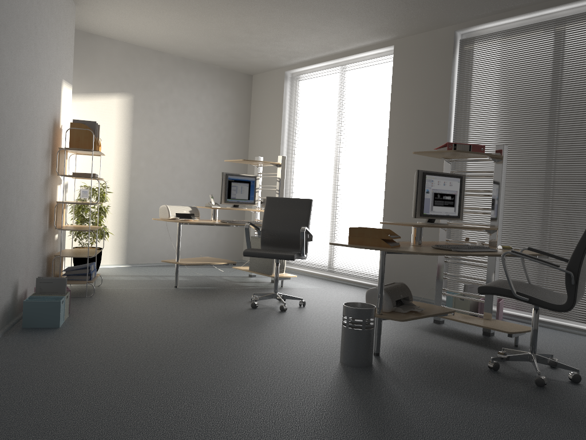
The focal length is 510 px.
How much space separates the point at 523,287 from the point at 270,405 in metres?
1.85

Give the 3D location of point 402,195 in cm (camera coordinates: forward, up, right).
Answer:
(587, 29, 127)

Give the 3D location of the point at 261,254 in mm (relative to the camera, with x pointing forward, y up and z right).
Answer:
(4590, -308, -282)

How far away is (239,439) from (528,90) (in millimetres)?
4307

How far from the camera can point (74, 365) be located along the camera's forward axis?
9.49 ft

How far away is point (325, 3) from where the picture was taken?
5048 mm

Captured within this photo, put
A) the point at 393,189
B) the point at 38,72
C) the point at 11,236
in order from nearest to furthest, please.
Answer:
the point at 11,236
the point at 38,72
the point at 393,189

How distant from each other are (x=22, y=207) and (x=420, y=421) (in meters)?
3.18

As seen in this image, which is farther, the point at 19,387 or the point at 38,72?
the point at 38,72

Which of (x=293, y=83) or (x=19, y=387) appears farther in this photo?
(x=293, y=83)

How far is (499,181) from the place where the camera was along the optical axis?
411 centimetres

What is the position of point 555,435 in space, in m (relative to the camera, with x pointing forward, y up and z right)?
(2.33, -0.99, 1.21)

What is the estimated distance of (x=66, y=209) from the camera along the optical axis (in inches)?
206

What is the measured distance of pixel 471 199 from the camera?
17.4ft

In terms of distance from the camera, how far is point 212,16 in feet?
18.4

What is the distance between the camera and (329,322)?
430 centimetres

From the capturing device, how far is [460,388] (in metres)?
2.89

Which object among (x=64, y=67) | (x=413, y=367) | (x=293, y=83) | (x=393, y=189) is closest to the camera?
(x=413, y=367)

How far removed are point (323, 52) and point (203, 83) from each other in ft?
6.39

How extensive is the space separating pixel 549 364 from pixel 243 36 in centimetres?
491

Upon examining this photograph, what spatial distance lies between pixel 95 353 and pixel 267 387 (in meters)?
1.16

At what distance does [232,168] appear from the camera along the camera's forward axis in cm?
797

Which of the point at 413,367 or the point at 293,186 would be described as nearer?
the point at 413,367
